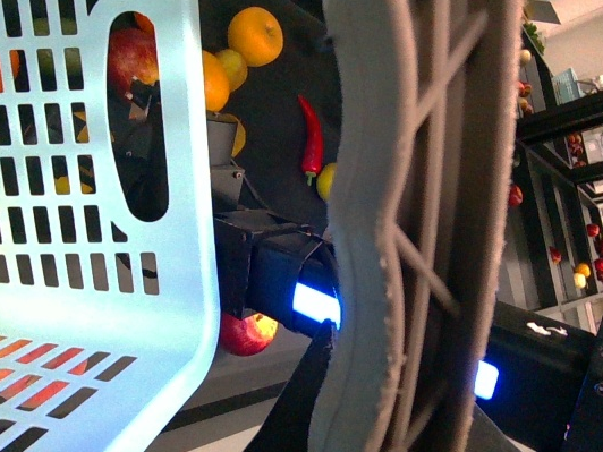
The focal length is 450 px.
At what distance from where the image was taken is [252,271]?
25.2 cm

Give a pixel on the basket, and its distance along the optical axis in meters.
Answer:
(184, 301), 0.230 meters

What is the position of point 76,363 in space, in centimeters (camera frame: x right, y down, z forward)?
(-11.0, 6.7, 22.1)

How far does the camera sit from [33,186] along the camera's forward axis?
247 mm

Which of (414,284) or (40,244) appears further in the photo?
(40,244)

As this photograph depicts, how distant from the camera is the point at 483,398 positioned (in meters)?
0.186

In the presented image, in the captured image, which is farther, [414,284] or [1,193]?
[1,193]

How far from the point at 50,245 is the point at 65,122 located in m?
0.066

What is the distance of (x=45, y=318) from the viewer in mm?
247

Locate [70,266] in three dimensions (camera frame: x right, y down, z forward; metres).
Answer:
(-0.128, 0.023, 0.255)

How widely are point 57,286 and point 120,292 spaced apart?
0.115 feet

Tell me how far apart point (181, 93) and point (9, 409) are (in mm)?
157

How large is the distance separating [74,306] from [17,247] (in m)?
0.046

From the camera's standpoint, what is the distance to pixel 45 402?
0.197 meters

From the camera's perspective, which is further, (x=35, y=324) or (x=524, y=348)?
(x=35, y=324)

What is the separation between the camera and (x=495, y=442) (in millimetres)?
66

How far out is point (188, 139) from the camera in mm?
215

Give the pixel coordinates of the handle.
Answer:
[412, 188]

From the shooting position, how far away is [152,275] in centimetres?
25.1
